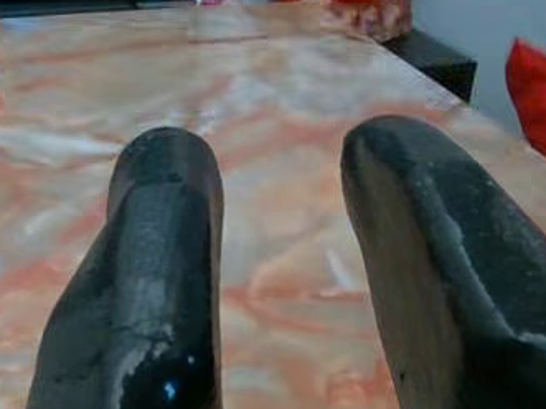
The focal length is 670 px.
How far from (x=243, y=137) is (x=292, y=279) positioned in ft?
0.54

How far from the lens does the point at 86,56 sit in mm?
616

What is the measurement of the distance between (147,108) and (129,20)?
0.972 feet

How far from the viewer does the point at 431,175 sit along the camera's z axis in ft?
0.26

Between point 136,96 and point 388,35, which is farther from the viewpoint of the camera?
point 388,35

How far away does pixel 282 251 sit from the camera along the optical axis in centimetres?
33.8

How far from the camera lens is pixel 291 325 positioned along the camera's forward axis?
0.29 metres

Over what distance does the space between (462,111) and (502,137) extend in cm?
5.0

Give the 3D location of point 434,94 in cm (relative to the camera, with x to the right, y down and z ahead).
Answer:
(12.9, -8.8, 54.7)

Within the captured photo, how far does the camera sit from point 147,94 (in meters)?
0.53

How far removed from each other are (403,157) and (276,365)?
196 millimetres

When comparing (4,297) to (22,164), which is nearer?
(4,297)

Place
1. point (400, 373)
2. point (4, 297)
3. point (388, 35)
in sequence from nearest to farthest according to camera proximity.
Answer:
point (400, 373), point (4, 297), point (388, 35)

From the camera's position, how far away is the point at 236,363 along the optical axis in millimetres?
268

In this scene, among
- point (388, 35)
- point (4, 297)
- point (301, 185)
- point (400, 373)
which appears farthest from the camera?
point (388, 35)

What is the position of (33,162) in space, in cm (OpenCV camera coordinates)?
(-15.3, -2.7, 41.6)

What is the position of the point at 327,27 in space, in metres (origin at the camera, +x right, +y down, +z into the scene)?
(0.060, -0.196, 0.742)

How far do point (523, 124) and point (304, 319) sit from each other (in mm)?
618

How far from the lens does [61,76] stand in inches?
22.24

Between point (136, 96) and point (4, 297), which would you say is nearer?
point (4, 297)

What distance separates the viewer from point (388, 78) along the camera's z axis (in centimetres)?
58.1

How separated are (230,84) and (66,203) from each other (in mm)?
222

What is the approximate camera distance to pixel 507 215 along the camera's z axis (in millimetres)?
75
